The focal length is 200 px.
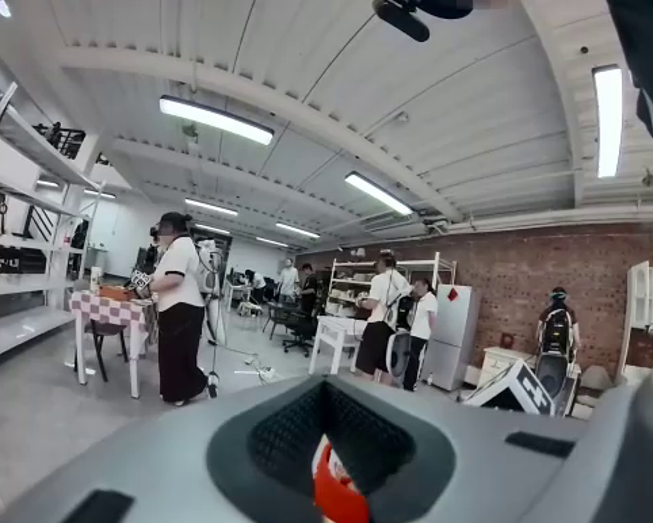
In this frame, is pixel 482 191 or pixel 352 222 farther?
pixel 352 222

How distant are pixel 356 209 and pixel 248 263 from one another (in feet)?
9.589

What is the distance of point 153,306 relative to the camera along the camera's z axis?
126.5 cm

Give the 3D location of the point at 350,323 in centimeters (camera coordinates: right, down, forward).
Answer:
(27.7, 71.2, 227.0)

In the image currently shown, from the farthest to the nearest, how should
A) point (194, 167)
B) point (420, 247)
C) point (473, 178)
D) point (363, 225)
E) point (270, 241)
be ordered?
point (270, 241) > point (363, 225) > point (420, 247) > point (194, 167) > point (473, 178)

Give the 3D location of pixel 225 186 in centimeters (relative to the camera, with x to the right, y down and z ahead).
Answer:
(-191.8, -146.8, 356.4)

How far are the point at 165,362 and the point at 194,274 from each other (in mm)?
639

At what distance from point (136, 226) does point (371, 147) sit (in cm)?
518.8

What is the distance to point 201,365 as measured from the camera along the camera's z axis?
5.853 feet

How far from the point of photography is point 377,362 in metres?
1.709

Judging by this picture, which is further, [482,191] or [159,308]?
[482,191]

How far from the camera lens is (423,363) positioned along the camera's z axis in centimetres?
250.2

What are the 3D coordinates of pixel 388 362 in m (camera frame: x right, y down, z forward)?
(0.552, 0.888, 1.633)

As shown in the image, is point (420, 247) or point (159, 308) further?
point (420, 247)

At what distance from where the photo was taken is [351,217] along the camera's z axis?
4165 millimetres

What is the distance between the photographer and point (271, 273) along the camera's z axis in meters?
5.184

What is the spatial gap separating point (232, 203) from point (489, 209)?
509.5 cm

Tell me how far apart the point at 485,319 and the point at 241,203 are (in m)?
5.100

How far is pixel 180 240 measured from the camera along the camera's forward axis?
4.002ft

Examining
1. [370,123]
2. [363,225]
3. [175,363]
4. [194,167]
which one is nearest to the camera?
[175,363]

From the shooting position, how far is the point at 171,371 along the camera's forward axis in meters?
1.047

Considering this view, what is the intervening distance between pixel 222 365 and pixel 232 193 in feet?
10.830

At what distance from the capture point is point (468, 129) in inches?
59.94
